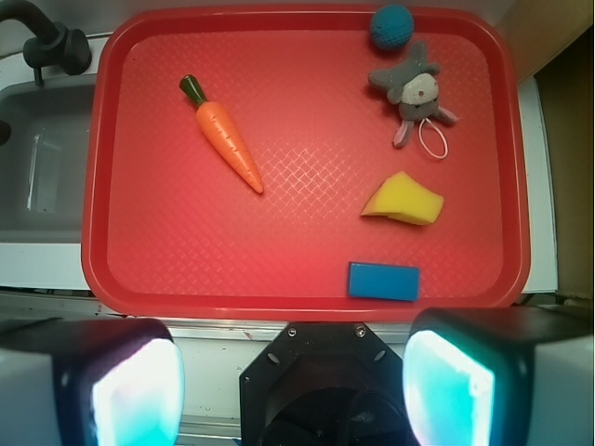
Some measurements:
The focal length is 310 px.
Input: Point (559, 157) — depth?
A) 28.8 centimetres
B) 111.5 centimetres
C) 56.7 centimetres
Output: A
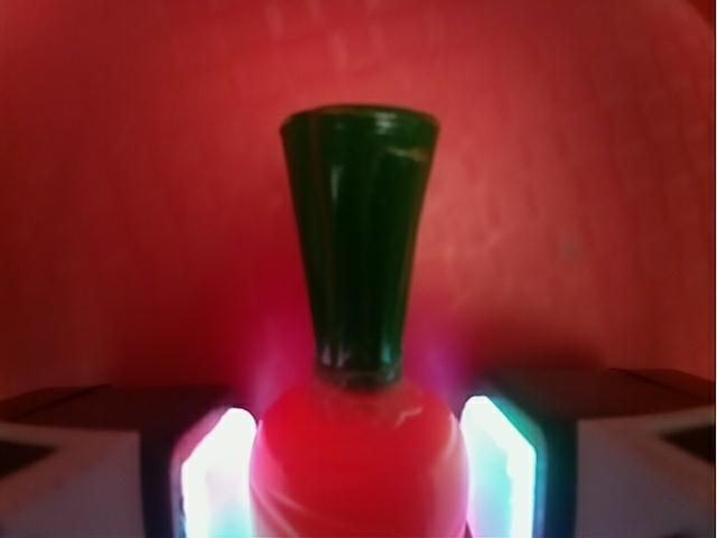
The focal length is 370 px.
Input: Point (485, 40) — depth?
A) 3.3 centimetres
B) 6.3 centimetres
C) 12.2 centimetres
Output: B
